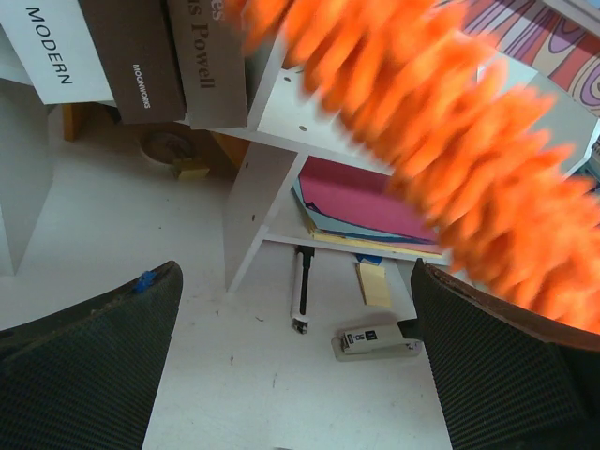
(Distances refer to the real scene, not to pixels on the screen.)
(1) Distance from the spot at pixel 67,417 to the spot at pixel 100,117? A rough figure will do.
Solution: distance from the spot at pixel 100,117 to the spot at pixel 67,417 is roughly 0.66m
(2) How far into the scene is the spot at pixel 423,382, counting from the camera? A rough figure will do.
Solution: The depth of the spot at pixel 423,382 is 0.52m.
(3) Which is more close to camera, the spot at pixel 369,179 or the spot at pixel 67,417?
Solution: When the spot at pixel 369,179 and the spot at pixel 67,417 are compared by distance to the camera, the closer is the spot at pixel 67,417.
